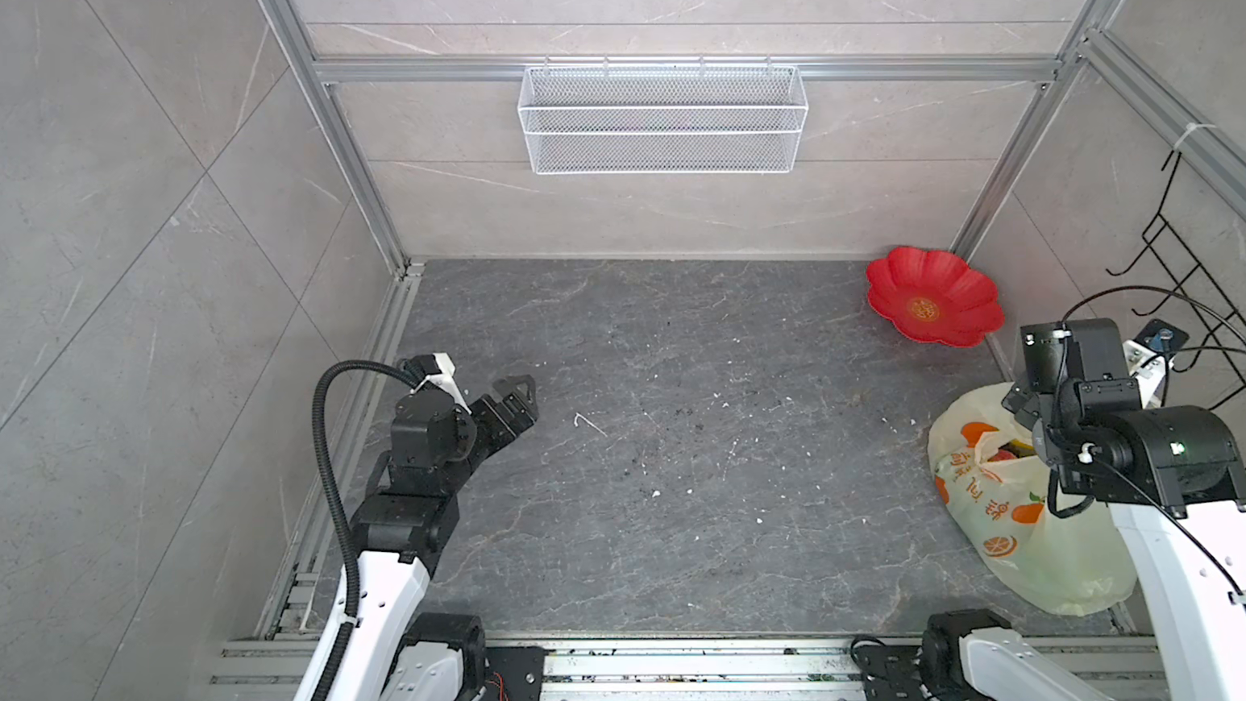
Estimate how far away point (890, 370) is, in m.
1.062
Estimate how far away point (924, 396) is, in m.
1.029
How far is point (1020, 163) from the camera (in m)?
1.059
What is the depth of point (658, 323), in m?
1.128
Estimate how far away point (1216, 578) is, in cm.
37.7
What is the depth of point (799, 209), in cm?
117.0
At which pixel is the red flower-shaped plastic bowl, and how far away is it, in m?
(929, 296), 1.168 m
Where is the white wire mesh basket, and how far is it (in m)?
(698, 126), 0.957 m
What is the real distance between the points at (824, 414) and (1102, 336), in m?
0.561
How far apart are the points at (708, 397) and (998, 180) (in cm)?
67.9
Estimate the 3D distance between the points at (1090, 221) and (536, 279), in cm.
96.8
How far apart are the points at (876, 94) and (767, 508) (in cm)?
70.5
